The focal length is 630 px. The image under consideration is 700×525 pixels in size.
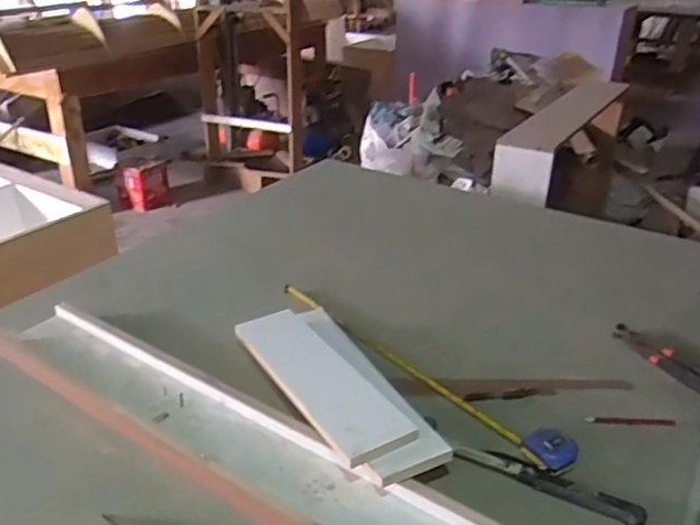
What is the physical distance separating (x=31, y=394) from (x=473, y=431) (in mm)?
726

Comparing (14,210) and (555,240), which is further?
(14,210)

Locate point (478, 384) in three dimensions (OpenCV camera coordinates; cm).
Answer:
(23.2, 22.0, 114.8)

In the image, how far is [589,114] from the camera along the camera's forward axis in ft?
8.78

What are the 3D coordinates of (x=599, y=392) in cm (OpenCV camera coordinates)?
(42.2, 22.0, 109.4)

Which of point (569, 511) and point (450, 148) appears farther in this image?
point (450, 148)

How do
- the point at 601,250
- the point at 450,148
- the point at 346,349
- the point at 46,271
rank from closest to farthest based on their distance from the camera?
the point at 346,349 → the point at 601,250 → the point at 46,271 → the point at 450,148

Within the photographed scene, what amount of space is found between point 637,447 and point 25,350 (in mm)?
1047

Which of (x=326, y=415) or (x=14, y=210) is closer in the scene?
(x=326, y=415)

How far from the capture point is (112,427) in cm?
94.6

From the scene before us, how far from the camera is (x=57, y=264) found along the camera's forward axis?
1998mm

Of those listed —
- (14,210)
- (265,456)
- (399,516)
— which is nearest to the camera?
(399,516)

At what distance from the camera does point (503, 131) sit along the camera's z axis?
269.2cm

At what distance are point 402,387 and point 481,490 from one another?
222 millimetres

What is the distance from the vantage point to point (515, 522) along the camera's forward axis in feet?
2.84

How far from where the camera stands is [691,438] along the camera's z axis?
985 mm

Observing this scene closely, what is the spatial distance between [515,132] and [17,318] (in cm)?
210.3

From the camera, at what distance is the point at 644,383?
108.5 centimetres

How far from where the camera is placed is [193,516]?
0.82m

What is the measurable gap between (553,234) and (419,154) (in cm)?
105.4

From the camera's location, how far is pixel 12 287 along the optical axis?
1.92 meters

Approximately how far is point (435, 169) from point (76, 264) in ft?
5.07

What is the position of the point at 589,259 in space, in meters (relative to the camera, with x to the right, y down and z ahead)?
(0.676, -0.008, 1.824)
